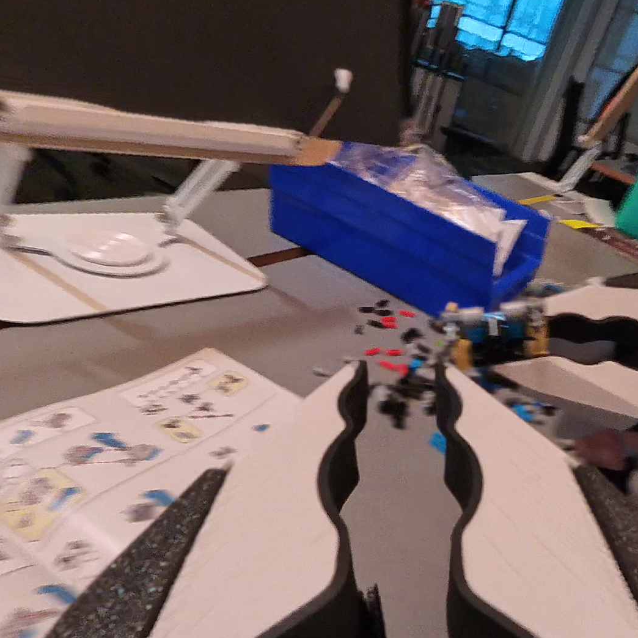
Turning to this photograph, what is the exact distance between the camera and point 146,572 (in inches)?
2.88

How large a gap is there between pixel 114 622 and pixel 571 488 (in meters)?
0.07

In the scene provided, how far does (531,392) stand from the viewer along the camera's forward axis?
0.18m

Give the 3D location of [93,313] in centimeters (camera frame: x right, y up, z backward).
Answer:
(-15.6, -0.4, -40.2)

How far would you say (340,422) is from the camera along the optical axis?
10.5 centimetres

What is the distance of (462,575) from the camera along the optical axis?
6.4 cm

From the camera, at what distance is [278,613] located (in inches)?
2.48

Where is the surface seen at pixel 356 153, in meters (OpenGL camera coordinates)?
(0.053, 0.182, -0.625)

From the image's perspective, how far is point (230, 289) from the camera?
0.48 m

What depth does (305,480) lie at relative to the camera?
8.8 cm

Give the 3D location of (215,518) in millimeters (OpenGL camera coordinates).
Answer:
(-17, -34, -82)

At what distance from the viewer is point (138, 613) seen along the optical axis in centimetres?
6.7

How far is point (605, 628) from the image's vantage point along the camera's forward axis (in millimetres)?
53
